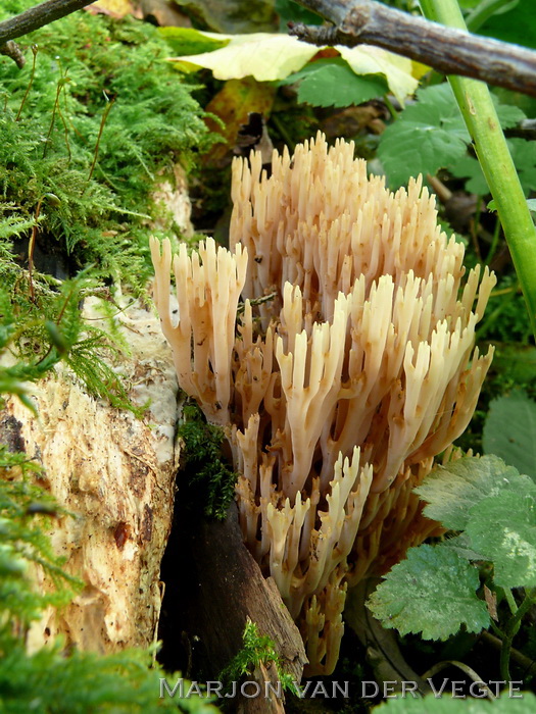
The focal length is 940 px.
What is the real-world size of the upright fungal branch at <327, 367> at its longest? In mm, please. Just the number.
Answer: 90
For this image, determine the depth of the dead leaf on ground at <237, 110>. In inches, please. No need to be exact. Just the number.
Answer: 9
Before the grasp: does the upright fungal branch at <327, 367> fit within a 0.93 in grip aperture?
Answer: Nope
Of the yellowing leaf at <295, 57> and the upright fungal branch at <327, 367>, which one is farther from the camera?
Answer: yellowing leaf
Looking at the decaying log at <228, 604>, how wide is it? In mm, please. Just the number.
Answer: 20
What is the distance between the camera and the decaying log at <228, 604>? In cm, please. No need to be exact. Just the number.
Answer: 15
